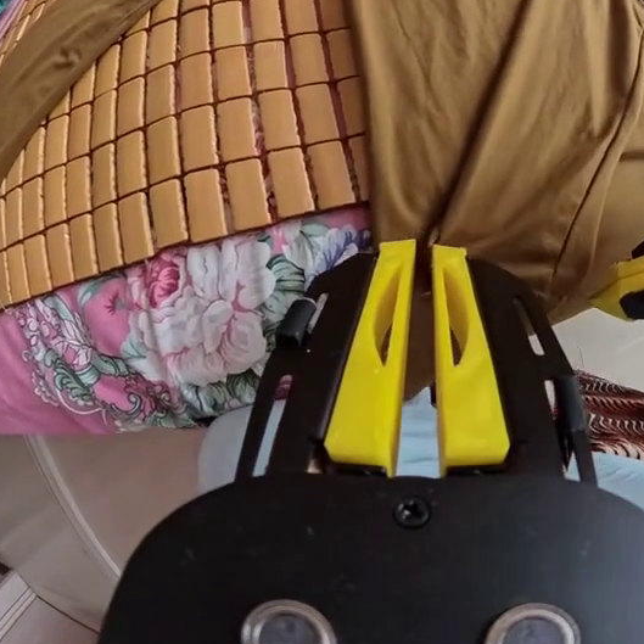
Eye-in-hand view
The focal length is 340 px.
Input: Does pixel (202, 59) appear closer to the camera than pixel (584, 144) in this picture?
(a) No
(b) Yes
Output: (a) No
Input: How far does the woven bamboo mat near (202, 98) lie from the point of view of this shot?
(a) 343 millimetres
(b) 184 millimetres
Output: (b) 184 millimetres
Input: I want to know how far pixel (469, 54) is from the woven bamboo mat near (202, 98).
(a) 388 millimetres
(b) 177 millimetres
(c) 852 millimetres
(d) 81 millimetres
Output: (b) 177 millimetres
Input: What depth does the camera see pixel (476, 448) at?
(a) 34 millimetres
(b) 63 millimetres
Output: (b) 63 millimetres
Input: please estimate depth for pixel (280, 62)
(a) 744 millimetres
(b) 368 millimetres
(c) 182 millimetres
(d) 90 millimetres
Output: (c) 182 millimetres
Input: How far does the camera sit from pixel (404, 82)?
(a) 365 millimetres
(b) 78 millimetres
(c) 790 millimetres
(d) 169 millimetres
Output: (d) 169 millimetres
